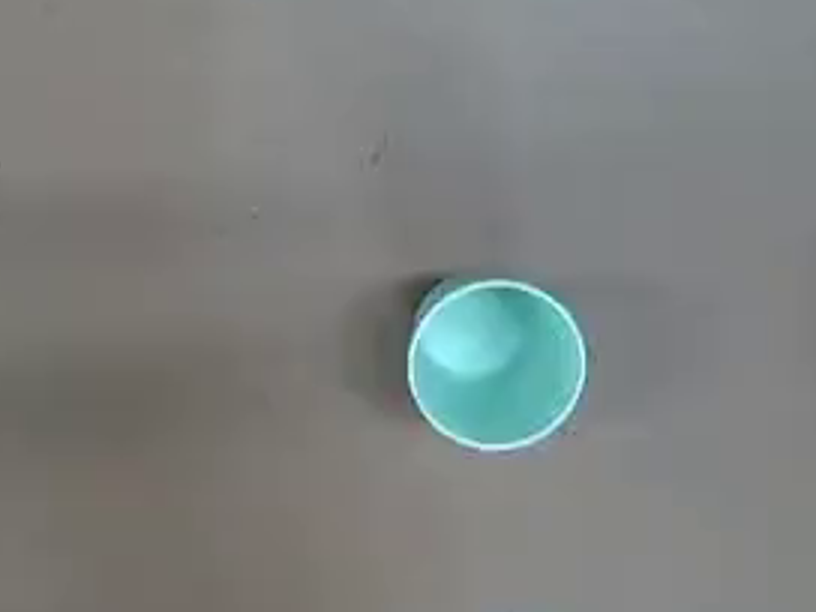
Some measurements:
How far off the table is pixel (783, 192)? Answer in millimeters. 0 millimeters.
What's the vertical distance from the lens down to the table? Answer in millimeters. 589 millimeters.
